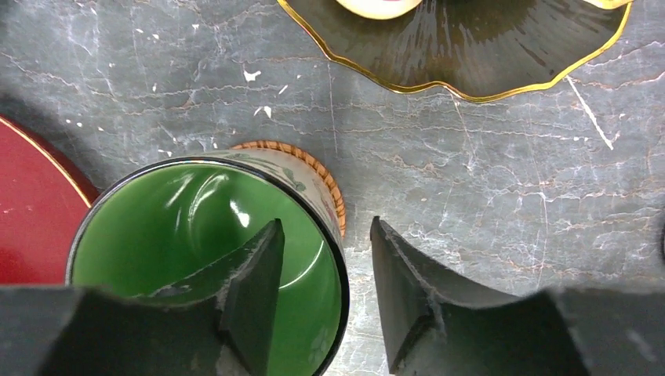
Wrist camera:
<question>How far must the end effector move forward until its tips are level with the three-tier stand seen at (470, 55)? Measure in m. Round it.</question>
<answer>Estimated 0.10 metres.</answer>
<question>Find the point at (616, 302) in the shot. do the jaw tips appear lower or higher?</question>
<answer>The jaw tips are higher in the shot.</answer>
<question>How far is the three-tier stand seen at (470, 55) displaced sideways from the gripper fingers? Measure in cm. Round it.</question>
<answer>Around 8 centimetres right.</answer>
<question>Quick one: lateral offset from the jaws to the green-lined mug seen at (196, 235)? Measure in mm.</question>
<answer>Approximately 72 millimetres left.</answer>
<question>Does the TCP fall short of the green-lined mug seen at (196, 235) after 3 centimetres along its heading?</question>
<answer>no</answer>
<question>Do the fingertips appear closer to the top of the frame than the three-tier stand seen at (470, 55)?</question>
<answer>No.</answer>
